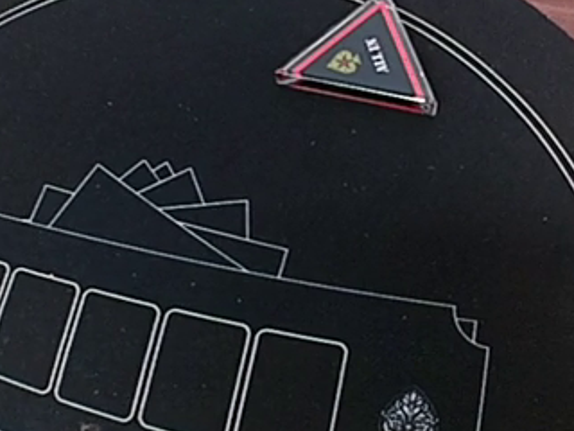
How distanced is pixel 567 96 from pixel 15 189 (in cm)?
24.8

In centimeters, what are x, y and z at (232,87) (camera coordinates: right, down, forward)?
(-2.4, -5.6, 26.3)

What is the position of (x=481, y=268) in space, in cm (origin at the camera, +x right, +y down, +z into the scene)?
(7.2, 2.1, 21.9)

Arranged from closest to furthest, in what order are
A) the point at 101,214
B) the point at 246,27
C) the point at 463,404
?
1. the point at 463,404
2. the point at 101,214
3. the point at 246,27

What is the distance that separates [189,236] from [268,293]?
0.129ft

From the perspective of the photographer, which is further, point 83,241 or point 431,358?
point 83,241

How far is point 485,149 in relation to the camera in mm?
238

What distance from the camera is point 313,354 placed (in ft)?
0.70

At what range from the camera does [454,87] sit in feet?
0.82

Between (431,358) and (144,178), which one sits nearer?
(431,358)

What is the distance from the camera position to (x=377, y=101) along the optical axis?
0.25 m

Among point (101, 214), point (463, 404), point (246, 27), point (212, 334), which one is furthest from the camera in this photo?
point (246, 27)

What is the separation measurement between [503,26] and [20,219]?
0.772 feet

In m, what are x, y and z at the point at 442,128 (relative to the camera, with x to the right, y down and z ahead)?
(0.064, -0.036, 0.244)

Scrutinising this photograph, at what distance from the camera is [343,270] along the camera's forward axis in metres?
0.23

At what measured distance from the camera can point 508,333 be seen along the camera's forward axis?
208 millimetres

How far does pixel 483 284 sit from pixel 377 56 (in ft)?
0.35

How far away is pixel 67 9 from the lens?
29.6cm

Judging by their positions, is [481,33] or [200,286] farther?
[481,33]

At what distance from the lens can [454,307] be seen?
215mm

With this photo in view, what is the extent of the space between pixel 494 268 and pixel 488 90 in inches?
3.18

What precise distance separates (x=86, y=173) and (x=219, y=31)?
0.09 metres

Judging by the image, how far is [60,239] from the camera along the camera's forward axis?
0.24 metres
